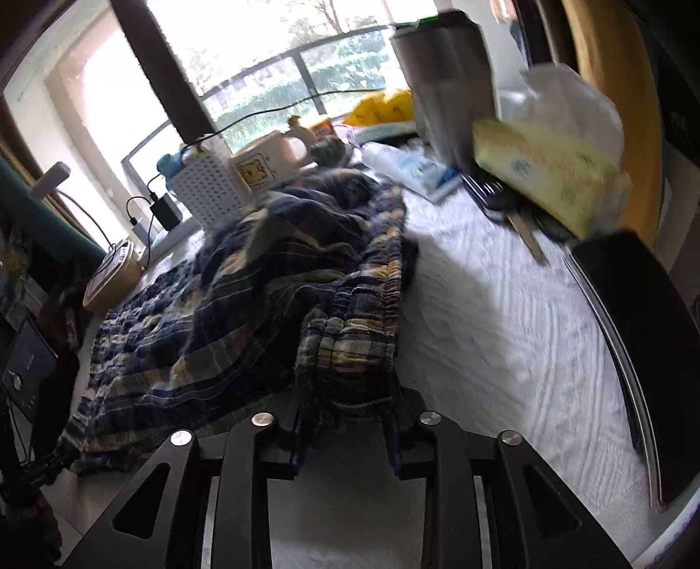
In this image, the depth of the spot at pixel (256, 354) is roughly 12.3 cm.
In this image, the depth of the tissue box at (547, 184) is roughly 12.7 cm.
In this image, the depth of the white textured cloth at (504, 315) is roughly 13.4 cm.
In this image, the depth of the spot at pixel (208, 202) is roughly 36.3 cm.
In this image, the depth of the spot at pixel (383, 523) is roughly 9.1 cm.
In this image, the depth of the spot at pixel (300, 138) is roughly 34.9 cm.
